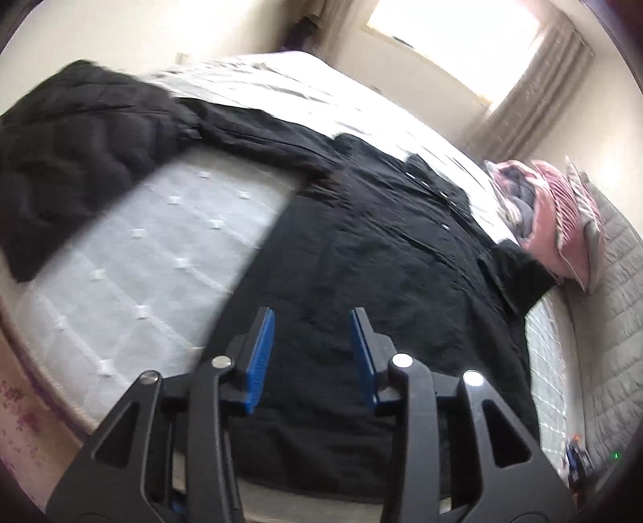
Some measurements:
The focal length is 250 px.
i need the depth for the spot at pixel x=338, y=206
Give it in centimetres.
38.5

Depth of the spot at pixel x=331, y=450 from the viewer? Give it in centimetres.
17.9

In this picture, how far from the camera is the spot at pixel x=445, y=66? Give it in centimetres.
164.0

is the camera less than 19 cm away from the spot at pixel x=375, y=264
No

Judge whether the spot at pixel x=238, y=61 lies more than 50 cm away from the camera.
Yes

